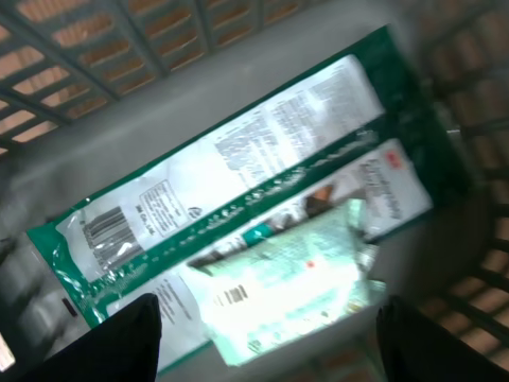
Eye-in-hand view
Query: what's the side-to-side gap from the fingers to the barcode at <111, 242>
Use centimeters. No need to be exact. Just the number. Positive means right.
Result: -11
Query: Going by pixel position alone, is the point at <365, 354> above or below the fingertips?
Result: below
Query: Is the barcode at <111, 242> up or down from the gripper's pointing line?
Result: down
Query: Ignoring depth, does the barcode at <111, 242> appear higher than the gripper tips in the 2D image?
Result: yes
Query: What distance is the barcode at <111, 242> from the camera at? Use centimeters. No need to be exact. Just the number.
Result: 24
